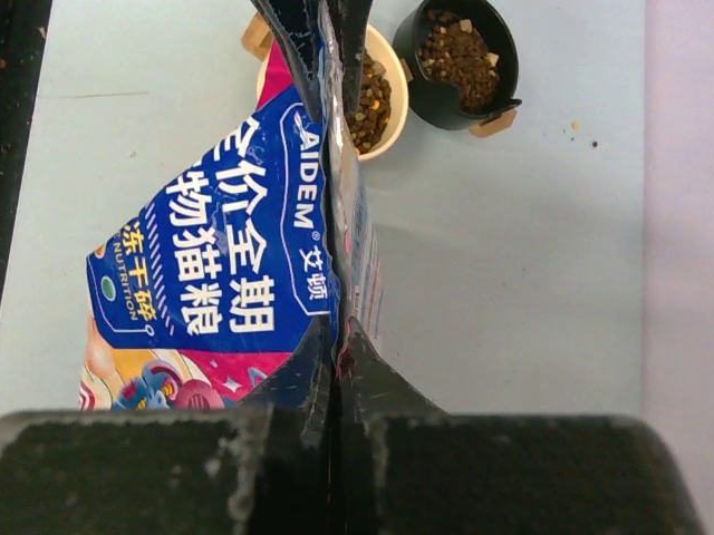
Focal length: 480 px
[INFO] the cream bowl @ (386, 95) z distance from camera: 43.0 centimeters
[INFO] depth to the black cup @ (456, 61): 47.8 centimeters
[INFO] the surface at (209, 322) distance to camera: 18.4 centimeters
[INFO] real distance the surface at (615, 23) to the black cup @ (456, 61): 34.1 centimeters
[INFO] real distance the cream bowl @ (386, 95) to the surface at (408, 188): 9.6 centimeters
[INFO] Euclidean the surface at (405, 30)–the surface at (495, 230): 22.7 centimeters
[INFO] line length the surface at (235, 239) to the surface at (209, 322): 3.4 centimeters
[INFO] the surface at (405, 30) camera range: 44.3 centimeters
